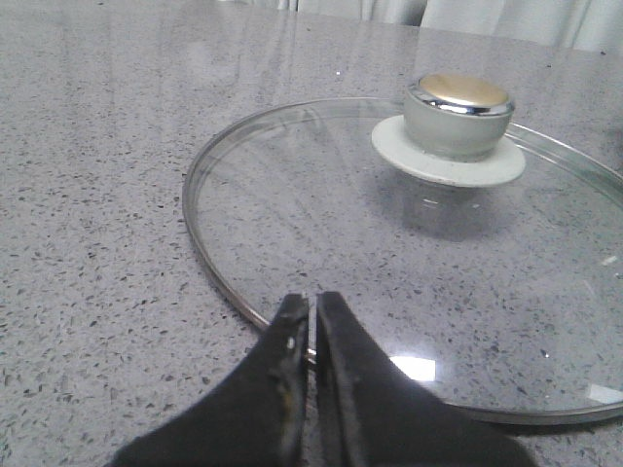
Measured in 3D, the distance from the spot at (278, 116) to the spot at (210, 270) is 17cm.
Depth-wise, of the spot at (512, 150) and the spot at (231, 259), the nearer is the spot at (231, 259).
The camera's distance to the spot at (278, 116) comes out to 33cm.
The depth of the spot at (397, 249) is 22cm.
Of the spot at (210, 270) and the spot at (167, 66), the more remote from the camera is the spot at (167, 66).
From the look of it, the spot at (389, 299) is 19cm from the camera.
